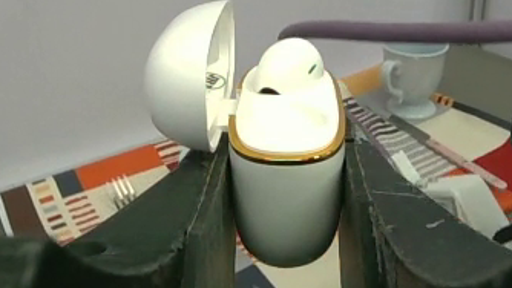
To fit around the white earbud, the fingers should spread 0.014 m.
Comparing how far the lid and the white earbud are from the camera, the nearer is the lid.
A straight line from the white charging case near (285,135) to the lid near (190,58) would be 0.022 m long.
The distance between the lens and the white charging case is 0.110 m.
